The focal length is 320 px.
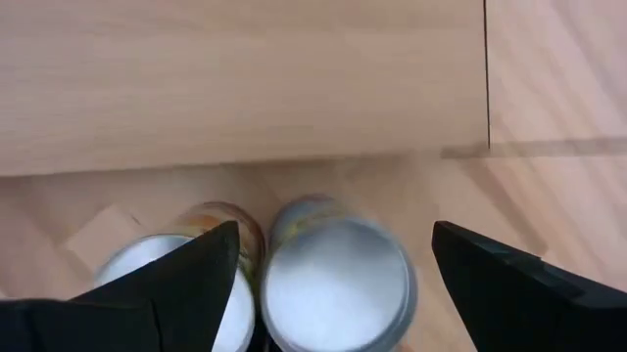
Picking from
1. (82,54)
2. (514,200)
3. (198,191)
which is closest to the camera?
(82,54)

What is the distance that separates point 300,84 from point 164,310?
14.5cm

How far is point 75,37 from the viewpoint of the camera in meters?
0.17

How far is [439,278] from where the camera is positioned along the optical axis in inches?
9.36

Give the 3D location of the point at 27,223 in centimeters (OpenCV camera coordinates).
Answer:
(-18.8, 3.1, 20.8)

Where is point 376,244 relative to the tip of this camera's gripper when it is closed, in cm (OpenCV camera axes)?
(1.6, 0.9, 2.1)

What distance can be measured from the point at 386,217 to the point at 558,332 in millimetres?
172

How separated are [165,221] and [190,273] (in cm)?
16.3

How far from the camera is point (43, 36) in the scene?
0.547 ft

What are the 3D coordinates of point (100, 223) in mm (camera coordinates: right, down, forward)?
(-142, 31, 212)

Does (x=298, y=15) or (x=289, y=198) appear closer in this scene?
(x=298, y=15)

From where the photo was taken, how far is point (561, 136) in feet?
0.81

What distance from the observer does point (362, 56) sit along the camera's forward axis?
18.3cm

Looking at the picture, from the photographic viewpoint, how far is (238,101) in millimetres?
178

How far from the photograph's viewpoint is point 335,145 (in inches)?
7.32

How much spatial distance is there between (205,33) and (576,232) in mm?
305

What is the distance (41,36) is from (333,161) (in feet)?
0.59

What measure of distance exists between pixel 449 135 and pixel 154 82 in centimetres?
17.5

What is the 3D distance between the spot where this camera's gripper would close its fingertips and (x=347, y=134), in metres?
0.09

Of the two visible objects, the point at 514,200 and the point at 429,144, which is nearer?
the point at 429,144

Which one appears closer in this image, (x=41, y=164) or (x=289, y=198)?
(x=41, y=164)

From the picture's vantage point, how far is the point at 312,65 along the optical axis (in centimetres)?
18.1

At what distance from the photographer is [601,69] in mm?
247

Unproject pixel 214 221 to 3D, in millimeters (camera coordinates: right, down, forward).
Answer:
(-52, 24, 169)

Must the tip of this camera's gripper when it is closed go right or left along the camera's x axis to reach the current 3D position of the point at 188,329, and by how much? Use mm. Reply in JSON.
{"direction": "left", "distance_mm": 38}

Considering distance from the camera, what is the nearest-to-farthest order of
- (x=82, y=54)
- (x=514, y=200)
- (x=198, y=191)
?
(x=82, y=54) → (x=198, y=191) → (x=514, y=200)

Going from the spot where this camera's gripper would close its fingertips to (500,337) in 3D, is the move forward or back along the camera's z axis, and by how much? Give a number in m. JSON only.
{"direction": "back", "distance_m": 0.034}
